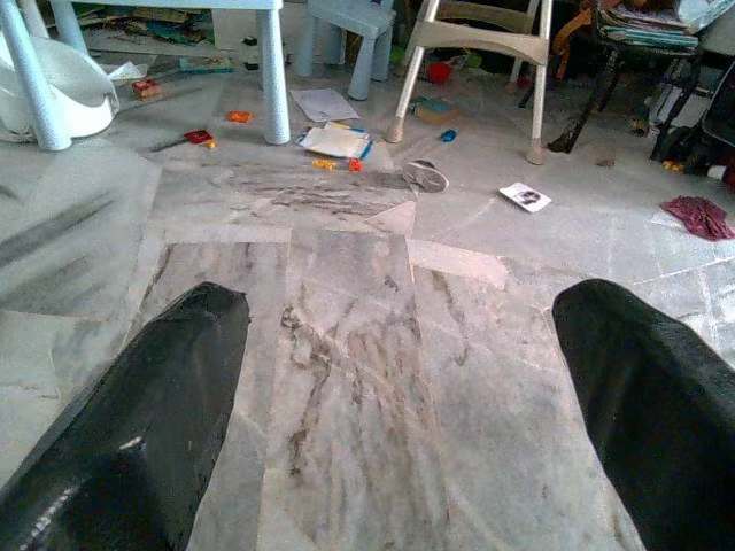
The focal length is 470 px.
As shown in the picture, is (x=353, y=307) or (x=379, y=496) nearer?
(x=379, y=496)

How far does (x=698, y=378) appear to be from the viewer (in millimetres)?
64

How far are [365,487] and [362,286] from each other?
1.522ft

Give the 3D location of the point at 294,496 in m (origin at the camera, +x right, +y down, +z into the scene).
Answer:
(-0.122, 0.371, 0.765)

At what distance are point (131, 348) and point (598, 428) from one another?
0.270 feet

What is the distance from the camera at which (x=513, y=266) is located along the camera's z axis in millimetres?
1232

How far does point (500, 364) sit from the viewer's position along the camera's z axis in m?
1.002

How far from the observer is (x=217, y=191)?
1.309 meters

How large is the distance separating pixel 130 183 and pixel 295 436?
0.881 meters

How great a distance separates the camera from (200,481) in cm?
8.1

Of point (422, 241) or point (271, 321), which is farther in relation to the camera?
point (422, 241)

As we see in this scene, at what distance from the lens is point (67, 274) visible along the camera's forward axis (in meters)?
1.029

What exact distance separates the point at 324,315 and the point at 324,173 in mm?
563

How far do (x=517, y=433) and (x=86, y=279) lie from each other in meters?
0.963

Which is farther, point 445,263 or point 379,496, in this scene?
point 445,263

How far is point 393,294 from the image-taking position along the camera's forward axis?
111.0cm

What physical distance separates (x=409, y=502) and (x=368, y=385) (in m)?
0.228

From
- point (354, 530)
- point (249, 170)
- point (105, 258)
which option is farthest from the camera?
point (249, 170)

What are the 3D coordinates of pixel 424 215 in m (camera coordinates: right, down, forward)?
(0.160, -0.160, 1.350)

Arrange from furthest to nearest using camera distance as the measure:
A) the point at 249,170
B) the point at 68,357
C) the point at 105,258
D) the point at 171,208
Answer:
the point at 249,170 > the point at 171,208 > the point at 105,258 > the point at 68,357

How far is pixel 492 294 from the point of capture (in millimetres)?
1151

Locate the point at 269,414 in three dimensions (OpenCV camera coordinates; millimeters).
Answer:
(-183, 265, 858)

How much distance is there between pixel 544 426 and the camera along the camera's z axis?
90.6cm
